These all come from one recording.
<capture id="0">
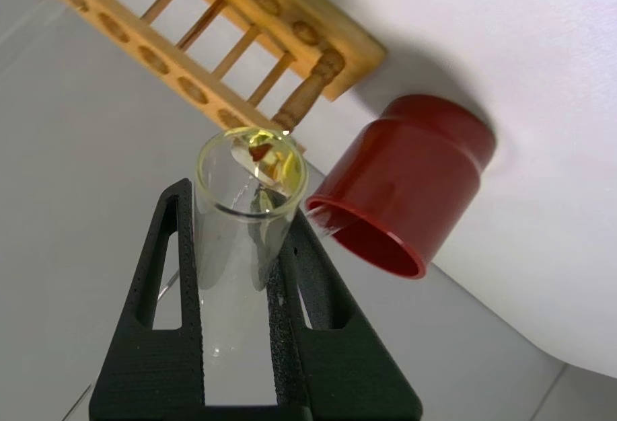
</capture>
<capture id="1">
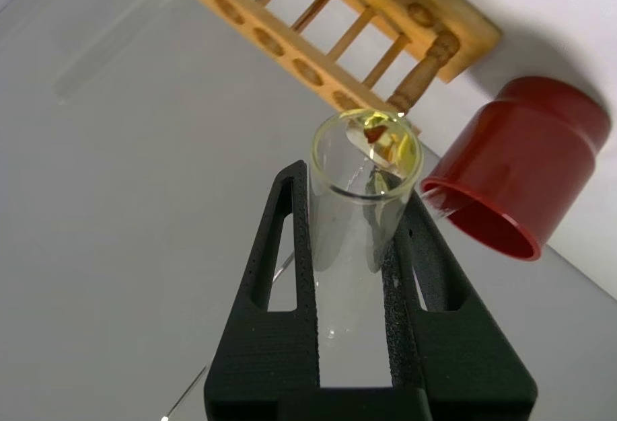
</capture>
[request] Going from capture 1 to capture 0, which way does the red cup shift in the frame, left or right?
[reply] Left.
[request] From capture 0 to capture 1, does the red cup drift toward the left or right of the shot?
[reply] Right.
